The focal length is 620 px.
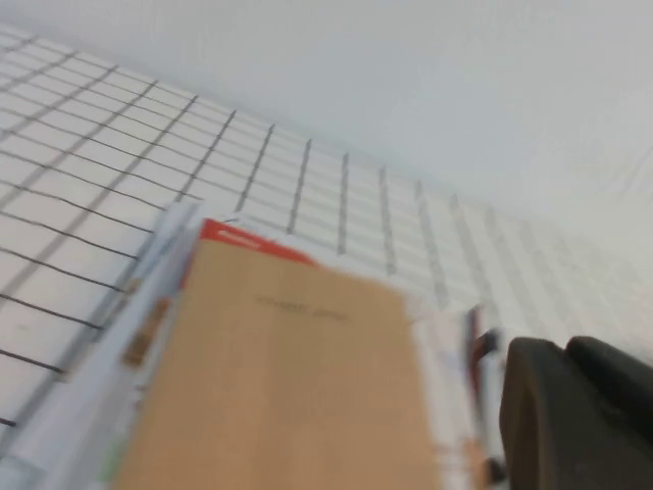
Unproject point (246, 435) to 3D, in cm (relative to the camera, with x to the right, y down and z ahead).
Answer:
(-3.2, 7.9, 26.8)

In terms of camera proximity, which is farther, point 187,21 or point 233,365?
point 187,21

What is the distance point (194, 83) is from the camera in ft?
2.400

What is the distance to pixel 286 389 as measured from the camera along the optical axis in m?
0.301

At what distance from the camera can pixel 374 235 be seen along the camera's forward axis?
1.914 feet

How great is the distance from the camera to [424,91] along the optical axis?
70.7 centimetres

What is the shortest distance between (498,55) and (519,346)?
634mm

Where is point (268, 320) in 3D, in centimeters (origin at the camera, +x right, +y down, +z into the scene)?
(-2.8, 3.7, 34.3)

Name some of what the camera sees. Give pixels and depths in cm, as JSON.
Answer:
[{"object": "tan notebook", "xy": [286, 378], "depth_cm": 30.7}]

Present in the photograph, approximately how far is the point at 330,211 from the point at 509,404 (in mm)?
487

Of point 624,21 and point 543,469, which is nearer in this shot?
point 543,469

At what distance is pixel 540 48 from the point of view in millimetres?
670

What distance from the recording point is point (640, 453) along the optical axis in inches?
3.12

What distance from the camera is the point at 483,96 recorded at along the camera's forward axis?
27.71 inches

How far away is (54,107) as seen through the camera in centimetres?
56.7

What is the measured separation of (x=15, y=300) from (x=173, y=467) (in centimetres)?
15.1

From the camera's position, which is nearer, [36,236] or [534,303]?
[36,236]

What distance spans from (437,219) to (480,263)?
0.268 feet
